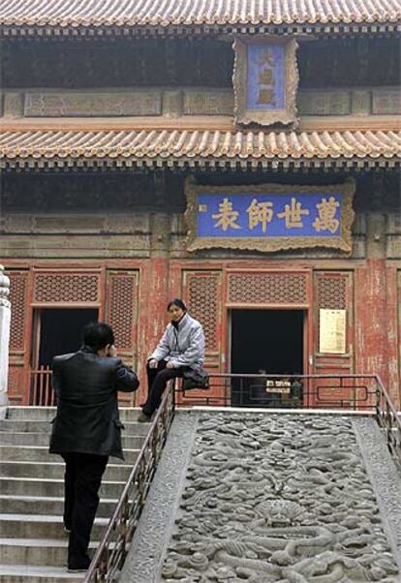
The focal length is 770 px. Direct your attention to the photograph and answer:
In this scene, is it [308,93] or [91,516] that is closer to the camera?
[91,516]

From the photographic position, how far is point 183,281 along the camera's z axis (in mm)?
11852

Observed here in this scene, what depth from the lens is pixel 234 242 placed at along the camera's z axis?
464 inches

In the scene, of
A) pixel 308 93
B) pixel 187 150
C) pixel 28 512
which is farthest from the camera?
pixel 308 93

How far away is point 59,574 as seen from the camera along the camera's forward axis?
18.3ft

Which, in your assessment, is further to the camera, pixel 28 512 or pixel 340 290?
pixel 340 290

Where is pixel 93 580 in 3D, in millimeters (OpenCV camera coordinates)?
(-645, 1744, 4664)

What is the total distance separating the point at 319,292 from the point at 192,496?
558cm

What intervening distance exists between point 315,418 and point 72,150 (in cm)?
517

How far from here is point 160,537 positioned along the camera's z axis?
19.9 feet

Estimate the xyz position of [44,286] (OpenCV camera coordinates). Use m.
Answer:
(-2.43, -0.08, 12.01)

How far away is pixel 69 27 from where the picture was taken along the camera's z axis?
12641mm

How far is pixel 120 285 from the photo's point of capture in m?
12.0

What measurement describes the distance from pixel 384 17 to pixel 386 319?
483cm

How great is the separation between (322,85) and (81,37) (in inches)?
162

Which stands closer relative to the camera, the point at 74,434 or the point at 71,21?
the point at 74,434

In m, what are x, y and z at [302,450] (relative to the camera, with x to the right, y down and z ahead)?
(1.01, 1.57, 7.64)

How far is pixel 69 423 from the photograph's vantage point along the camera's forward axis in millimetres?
5426

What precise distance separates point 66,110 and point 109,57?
1180 millimetres

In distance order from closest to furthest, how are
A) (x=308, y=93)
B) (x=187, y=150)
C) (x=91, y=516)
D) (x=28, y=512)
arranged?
1. (x=91, y=516)
2. (x=28, y=512)
3. (x=187, y=150)
4. (x=308, y=93)

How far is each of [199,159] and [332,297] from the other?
293 cm

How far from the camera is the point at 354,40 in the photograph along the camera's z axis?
12742 millimetres

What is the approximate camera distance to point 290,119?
499 inches
